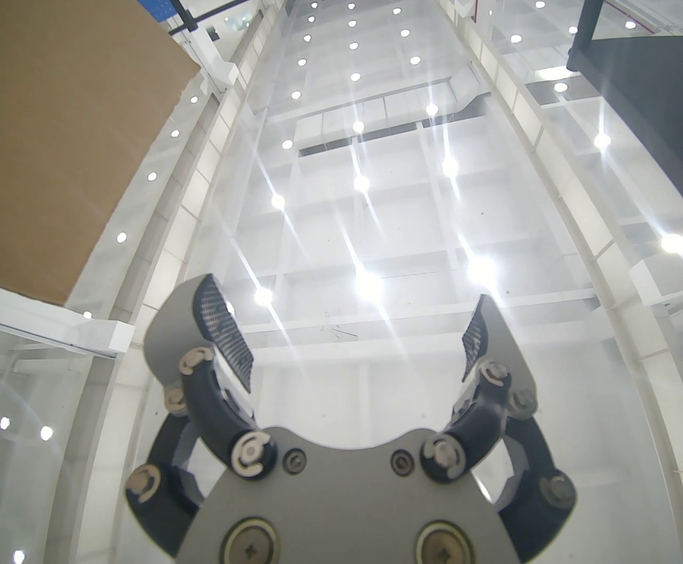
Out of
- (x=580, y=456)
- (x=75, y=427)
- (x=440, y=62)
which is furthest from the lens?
(x=440, y=62)

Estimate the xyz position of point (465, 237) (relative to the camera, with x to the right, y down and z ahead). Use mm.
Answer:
(3044, -1104, 6171)

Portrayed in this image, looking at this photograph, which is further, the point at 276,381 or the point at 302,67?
the point at 302,67

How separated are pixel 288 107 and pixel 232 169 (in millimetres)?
3130

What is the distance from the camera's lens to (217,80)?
8973mm

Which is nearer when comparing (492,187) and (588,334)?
(588,334)

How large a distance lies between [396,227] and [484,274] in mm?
2430

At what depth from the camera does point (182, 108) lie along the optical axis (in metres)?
9.10

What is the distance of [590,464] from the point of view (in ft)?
12.12

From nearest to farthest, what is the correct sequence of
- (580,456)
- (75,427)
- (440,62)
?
1. (580,456)
2. (75,427)
3. (440,62)

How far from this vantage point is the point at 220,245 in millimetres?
7778

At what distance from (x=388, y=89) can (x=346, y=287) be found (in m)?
6.87

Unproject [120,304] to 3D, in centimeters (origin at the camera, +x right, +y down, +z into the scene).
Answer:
(-589.3, 59.6, 664.5)

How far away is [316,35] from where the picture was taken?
976.3cm

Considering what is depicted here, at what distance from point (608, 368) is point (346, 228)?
20.788 feet

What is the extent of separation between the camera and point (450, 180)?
665.7 centimetres

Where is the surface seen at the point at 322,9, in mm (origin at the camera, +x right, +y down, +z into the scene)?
(-834, -11431, 9975)

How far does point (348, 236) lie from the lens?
7053mm

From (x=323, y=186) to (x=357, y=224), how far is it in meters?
1.83

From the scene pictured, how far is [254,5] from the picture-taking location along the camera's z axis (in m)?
9.33

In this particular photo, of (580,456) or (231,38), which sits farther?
(231,38)

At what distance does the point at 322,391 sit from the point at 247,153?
8.18 m

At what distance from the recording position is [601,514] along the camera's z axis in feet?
10.71
